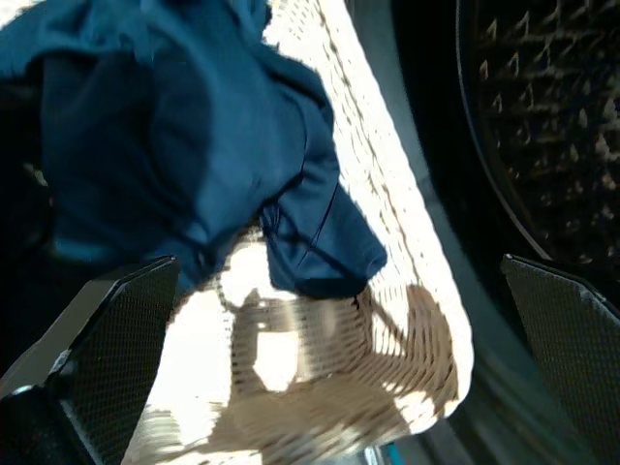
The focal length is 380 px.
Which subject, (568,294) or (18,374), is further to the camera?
(568,294)

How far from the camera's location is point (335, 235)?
0.241 metres

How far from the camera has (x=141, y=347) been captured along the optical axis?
0.084m

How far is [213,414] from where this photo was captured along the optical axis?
202 mm

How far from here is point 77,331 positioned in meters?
0.064

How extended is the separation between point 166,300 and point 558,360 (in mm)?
94

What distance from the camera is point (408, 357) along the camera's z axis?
212mm

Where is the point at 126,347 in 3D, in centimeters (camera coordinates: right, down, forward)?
(-3.7, 2.4, 7.7)

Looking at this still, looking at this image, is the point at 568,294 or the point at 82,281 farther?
the point at 82,281

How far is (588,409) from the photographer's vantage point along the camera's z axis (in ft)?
0.249

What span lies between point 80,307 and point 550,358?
101 millimetres

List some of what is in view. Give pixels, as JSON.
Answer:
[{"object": "navy garment", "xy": [184, 145]}]

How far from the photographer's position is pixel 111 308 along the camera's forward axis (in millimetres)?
72

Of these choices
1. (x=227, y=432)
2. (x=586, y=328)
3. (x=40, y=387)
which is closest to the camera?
(x=40, y=387)

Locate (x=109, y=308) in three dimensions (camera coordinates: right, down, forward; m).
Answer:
(-0.038, 0.015, 0.072)

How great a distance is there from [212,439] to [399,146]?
18.5 centimetres

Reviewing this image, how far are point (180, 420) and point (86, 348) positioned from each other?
157 mm

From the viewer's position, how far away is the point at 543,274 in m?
0.087
